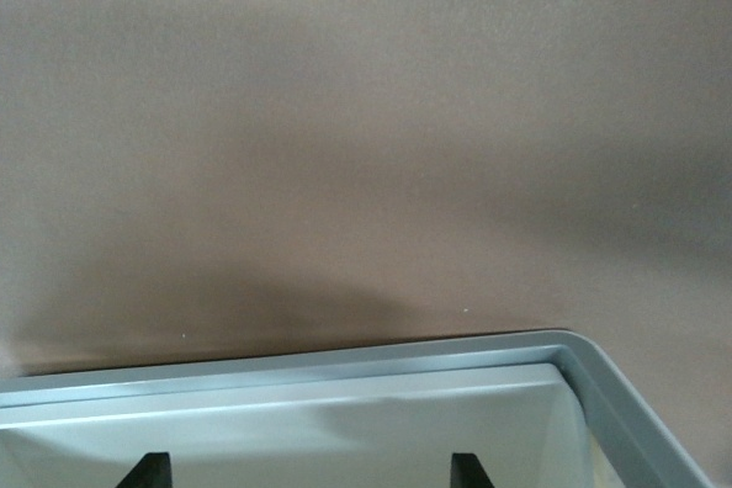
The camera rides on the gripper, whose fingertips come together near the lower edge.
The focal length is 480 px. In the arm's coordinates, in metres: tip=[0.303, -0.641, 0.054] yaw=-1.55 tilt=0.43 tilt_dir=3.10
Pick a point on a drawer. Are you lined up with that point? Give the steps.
Drawer: pixel (313, 367)
Where the gripper would land: (311, 481)
Error right in the picture ≈ -0.003 m
Error up in the picture ≈ 0.012 m
Picture right, in the arm's axes = (cos(yaw), sin(yaw)) = (cos(-1.55), sin(-1.55)) = (0.021, -1.000)
Picture up, in the arm's axes = (-sin(yaw), cos(yaw)) = (1.000, 0.021)
Move = error right × picture right + error up × picture up = -0.003 × (0.021, -1.000) + 0.012 × (1.000, 0.021) = (0.012, 0.003) m
Goal = tip + move = (0.303, -0.641) + (0.012, 0.003) = (0.315, -0.638) m
Length of the move = √(0.012² + 0.003²) = 0.012 m
Lined up (within 0.02 m)? 0.012 < 0.02, so yes
